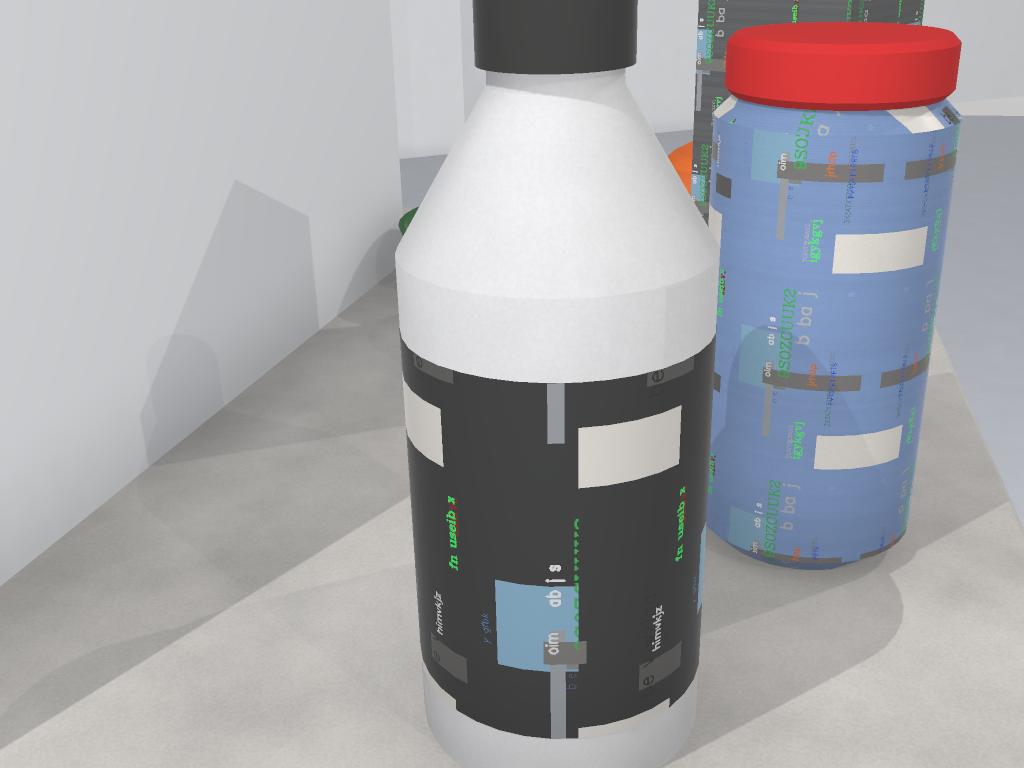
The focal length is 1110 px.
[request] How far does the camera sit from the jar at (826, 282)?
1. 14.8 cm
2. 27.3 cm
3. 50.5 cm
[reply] 2. 27.3 cm
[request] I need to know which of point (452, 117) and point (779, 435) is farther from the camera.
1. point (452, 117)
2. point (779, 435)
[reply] 1. point (452, 117)
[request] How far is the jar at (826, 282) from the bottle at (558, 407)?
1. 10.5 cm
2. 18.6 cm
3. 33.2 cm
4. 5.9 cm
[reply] 1. 10.5 cm
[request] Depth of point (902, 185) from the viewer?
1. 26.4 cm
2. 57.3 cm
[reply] 1. 26.4 cm
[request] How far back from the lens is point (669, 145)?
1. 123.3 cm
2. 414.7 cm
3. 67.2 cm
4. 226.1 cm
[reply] 2. 414.7 cm
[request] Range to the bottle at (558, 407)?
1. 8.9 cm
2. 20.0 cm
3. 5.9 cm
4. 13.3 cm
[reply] 2. 20.0 cm
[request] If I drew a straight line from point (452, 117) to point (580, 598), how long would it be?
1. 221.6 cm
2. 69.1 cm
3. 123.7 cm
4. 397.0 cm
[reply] 4. 397.0 cm
